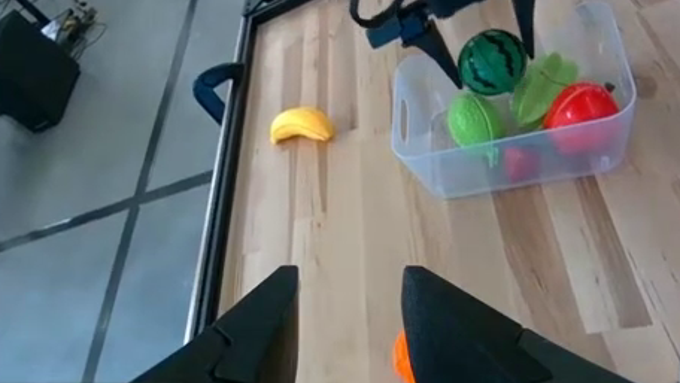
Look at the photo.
> I want to know how far point <91, 94> is from the camera. Give it in mm. Return JSON.
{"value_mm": 3154}
> Which is further into the scene, the watermelon at <491, 60> or point <667, 261>? Return JSON.
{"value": "watermelon at <491, 60>"}
> how far between point <667, 261> and the watermelon at <491, 60>
Give it in mm. Return JSON.
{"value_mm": 216}
> Tell me by how much point <422, 310> is farther from the camera than point <245, 353>. Give it in mm. Return JSON.
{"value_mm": 27}
> Between point <612, 316> and point <245, 353>, what's the distance (mm)? Return JSON.
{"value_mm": 385}
> What's farther from the viewpoint: point <14, 198> or point <612, 316>? Return JSON.
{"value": "point <14, 198>"}
> how far point <551, 97> from point <422, 310>
Give it in mm. Return JSON.
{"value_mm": 424}
> Is point <551, 97> less than 600 millimeters out from the lens? Return JSON.
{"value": true}
